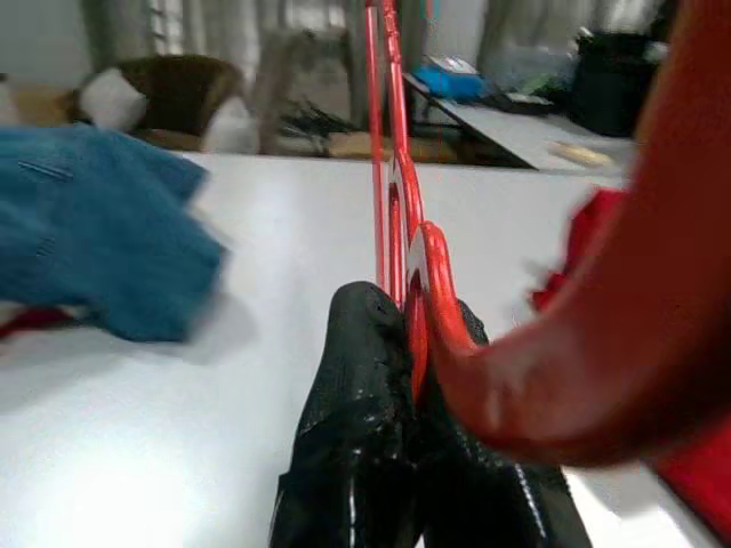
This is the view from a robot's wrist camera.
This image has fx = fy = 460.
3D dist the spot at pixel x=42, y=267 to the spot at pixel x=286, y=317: 0.152 m
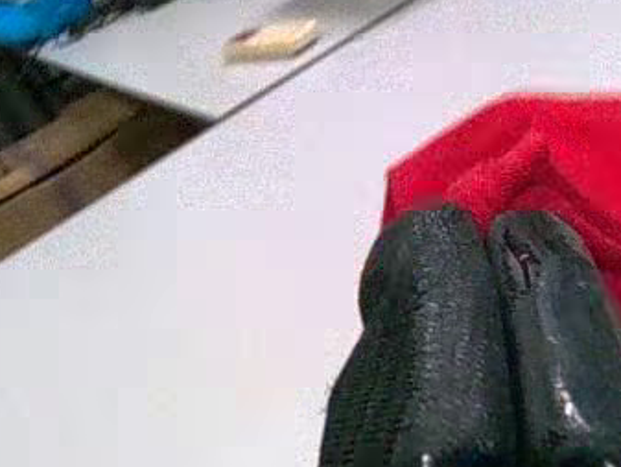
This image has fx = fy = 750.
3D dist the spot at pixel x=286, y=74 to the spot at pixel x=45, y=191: 0.622 m
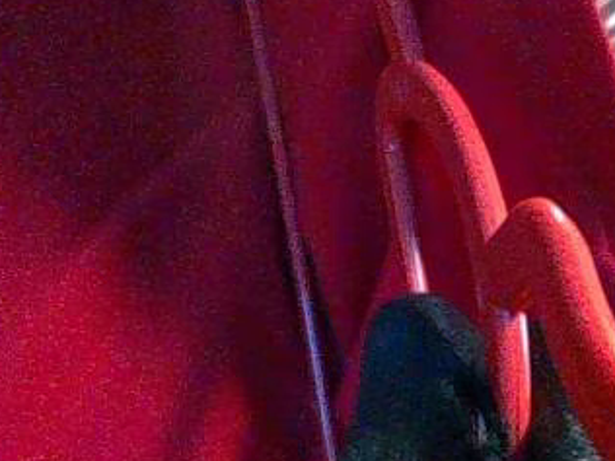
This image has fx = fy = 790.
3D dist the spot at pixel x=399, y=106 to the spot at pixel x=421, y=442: 0.050 m
